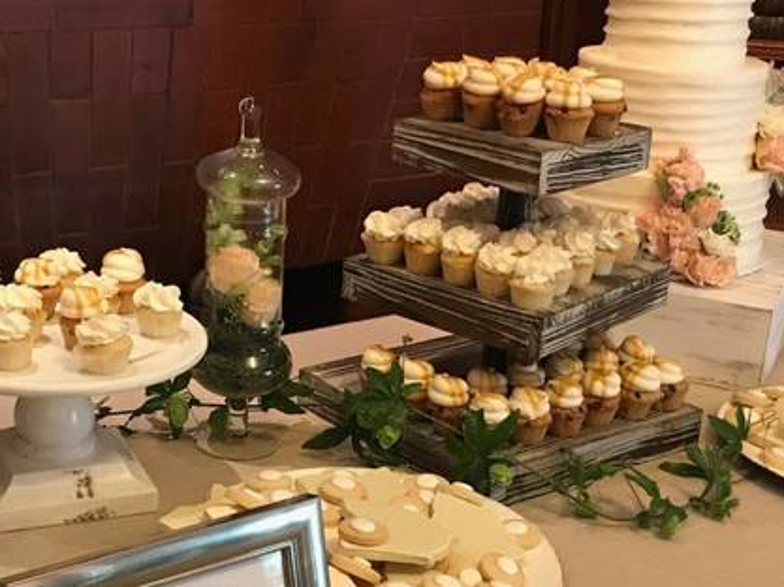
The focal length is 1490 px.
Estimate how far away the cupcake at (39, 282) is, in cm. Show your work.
Endpoints: (21, 260), (58, 299)
Physical size ≈ 4.4 cm
Apparent size = √((58 − 21)² + (299 − 260)²) = 54 px
Distance = focal length × physical size ÷ apparent size = 1490 × 4.4 ÷ 54 = 121.4 cm
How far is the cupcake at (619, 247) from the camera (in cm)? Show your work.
Endpoints: (611, 211), (611, 273)
Physical size ≈ 5.8 cm
Apparent size = 273 − 211 = 62 px
Distance = focal length × physical size ÷ apparent size = 1490 × 5.8 ÷ 62 = 139.4 cm
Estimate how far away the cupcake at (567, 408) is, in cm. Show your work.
Endpoints: (566, 378), (570, 437)
Physical size ≈ 5.3 cm
Apparent size = √((570 − 566)² + (437 − 378)²) = 59 px
Distance = focal length × physical size ÷ apparent size = 1490 × 5.3 ÷ 59 = 133.8 cm
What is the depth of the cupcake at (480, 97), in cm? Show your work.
Endpoints: (484, 66), (473, 127)
Physical size ≈ 5.4 cm
Apparent size = √((484 − 473)² + (127 − 66)²) = 62 px
Distance = focal length × physical size ÷ apparent size = 1490 × 5.4 ÷ 62 = 129.8 cm
